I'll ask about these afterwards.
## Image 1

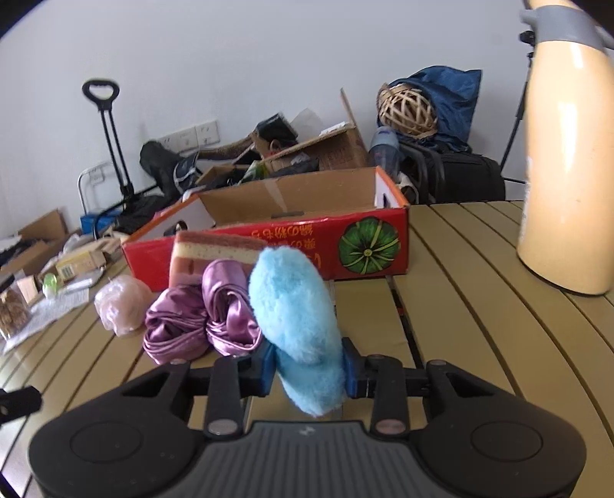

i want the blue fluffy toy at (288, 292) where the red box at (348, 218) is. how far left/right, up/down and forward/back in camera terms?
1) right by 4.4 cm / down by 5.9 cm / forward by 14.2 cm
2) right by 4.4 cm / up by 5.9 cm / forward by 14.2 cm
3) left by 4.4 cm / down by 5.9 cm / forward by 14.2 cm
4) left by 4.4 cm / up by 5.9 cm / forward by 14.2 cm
2) right by 4.4 cm / up by 5.9 cm / forward by 14.2 cm
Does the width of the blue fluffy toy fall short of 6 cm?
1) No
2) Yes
2) Yes
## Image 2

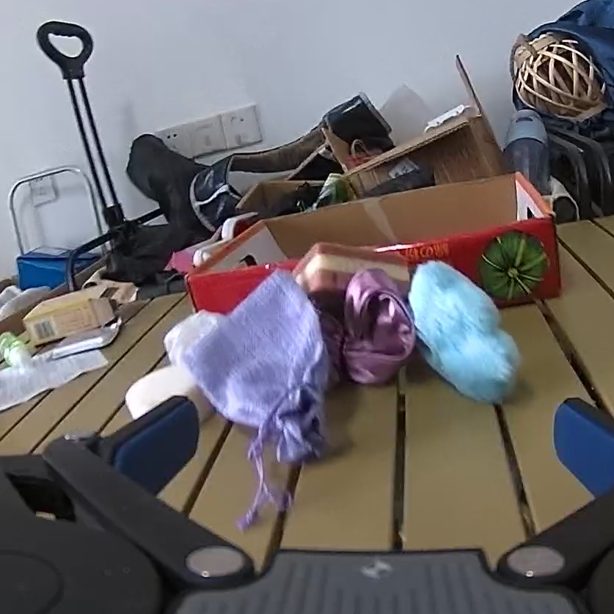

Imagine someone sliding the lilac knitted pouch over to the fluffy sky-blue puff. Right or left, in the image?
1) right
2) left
1) right
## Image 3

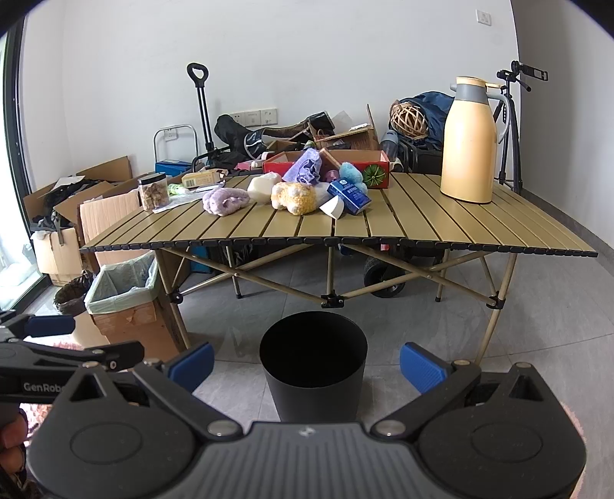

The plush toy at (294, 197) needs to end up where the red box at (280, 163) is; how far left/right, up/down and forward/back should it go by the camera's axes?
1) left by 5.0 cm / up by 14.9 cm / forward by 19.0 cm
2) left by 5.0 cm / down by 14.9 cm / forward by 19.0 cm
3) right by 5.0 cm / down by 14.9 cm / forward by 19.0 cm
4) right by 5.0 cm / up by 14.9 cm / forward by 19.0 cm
1) left by 5.0 cm / up by 14.9 cm / forward by 19.0 cm
